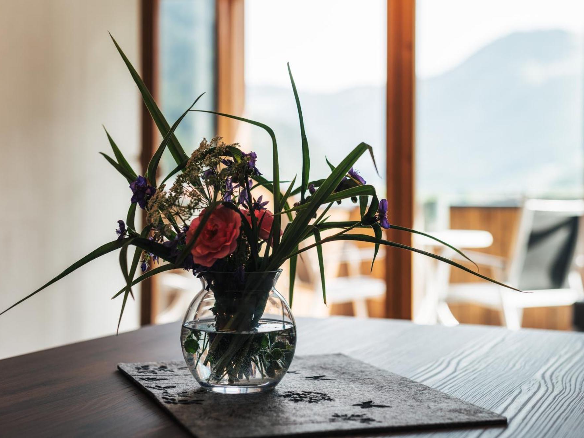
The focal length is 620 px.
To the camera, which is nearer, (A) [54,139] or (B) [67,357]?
(B) [67,357]

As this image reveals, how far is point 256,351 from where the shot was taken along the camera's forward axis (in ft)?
2.62

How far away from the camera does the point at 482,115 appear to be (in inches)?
179

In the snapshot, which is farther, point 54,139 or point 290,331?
point 54,139

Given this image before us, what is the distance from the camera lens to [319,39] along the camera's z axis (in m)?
4.04

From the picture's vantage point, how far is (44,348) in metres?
3.05

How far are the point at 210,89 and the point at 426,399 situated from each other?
323 centimetres

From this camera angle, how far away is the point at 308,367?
39.3 inches

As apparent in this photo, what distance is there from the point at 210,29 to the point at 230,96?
419 millimetres

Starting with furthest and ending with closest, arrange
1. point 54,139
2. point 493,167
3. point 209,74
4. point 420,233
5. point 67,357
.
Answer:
1. point 493,167
2. point 209,74
3. point 54,139
4. point 67,357
5. point 420,233

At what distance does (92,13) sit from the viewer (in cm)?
327

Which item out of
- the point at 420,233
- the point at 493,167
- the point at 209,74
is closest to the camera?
the point at 420,233

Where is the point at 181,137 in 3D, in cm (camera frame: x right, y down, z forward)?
(-64, -47, 360)

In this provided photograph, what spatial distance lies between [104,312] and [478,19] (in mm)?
3052

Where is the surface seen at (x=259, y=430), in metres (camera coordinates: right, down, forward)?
(-0.04, 0.23, 0.67)

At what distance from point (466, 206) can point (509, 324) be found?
1064 millimetres

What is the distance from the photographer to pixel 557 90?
14.3 ft

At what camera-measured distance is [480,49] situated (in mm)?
4375

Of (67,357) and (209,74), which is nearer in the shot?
(67,357)

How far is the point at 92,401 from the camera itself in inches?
31.4

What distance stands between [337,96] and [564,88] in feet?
5.25

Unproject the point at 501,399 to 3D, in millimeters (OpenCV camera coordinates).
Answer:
(277, 239, 821)

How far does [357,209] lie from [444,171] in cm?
82
